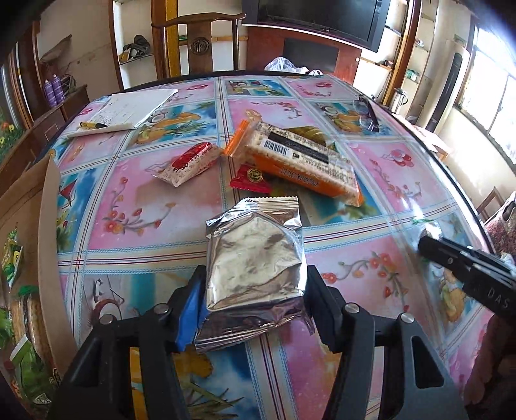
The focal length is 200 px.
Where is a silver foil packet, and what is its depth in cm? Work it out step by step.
Location: (257, 263)
Opposite edges: (206, 277), (306, 266)
Span in the image = √((306 - 206)² + (277 - 266)²) = 101 px
Actual span ≈ 5.5 cm
Distance = focal length × actual span / span in the image = 200 × 5.5 / 101 = 10.9 cm
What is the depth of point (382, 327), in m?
0.062
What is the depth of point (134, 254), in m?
0.130
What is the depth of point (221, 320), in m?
0.088
